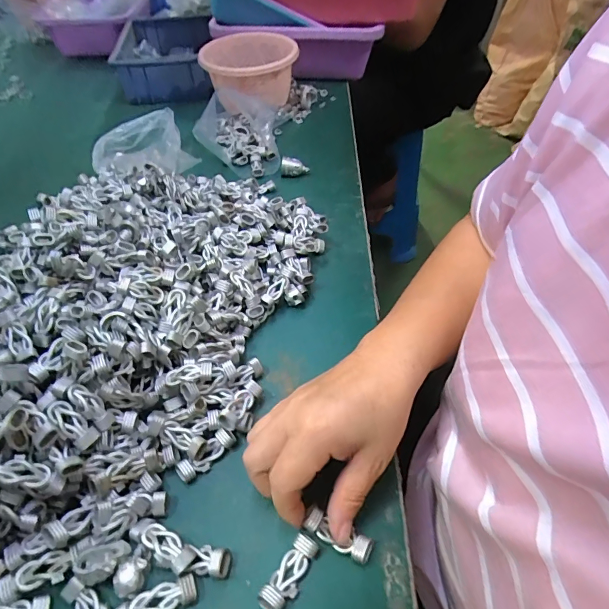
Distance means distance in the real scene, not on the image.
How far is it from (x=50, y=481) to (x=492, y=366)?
0.916 ft

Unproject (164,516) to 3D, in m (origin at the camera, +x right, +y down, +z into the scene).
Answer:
(-0.094, 0.143, 0.276)

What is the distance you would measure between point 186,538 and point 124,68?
26.17 inches

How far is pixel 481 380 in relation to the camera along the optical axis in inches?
9.39

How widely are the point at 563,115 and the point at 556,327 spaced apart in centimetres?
11.0

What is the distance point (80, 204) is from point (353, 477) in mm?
343

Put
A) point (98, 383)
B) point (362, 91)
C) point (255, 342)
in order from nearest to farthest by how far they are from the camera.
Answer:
point (98, 383)
point (255, 342)
point (362, 91)

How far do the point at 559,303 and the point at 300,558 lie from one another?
21.2 cm

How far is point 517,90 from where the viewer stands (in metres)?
1.766

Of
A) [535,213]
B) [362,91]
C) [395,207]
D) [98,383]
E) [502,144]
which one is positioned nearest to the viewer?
[535,213]

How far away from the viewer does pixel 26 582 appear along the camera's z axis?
0.243 metres

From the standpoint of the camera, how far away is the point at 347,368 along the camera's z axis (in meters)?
0.277

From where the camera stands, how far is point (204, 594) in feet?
0.808

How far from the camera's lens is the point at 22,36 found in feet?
3.118

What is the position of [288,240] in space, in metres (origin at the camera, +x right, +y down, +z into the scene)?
(-0.017, -0.067, 0.429)

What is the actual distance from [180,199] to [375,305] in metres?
0.237

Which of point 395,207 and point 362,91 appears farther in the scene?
point 395,207

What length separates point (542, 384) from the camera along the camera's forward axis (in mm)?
208

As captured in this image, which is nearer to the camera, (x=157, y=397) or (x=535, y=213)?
(x=535, y=213)

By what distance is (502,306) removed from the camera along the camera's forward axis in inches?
9.07

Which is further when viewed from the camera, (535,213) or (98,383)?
(98,383)

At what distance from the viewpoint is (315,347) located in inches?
14.36

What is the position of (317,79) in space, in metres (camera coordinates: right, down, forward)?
(0.021, -0.375, 0.681)
